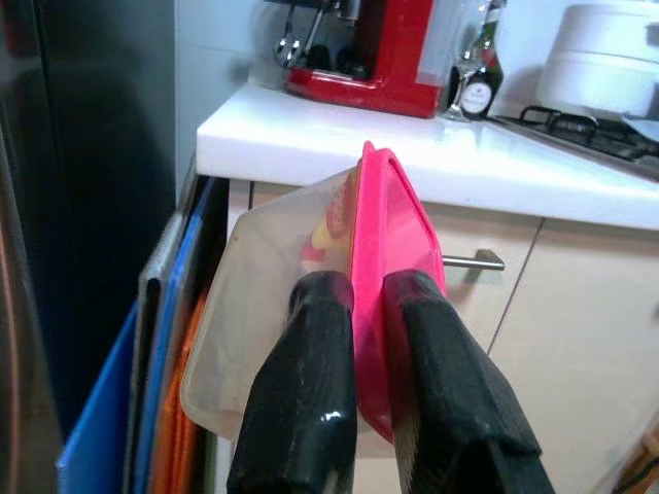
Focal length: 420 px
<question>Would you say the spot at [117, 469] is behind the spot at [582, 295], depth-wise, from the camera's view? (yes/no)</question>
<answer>No.</answer>
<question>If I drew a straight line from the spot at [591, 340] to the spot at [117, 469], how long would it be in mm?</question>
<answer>About 510 mm.</answer>
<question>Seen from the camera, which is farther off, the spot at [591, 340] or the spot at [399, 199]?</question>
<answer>The spot at [591, 340] is more distant.</answer>
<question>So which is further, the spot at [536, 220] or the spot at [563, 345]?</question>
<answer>It would be the spot at [563, 345].</answer>
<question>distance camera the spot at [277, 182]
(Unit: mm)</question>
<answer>356 mm from the camera.</answer>
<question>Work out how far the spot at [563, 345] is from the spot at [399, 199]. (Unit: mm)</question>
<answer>Straight line: 440 mm.</answer>
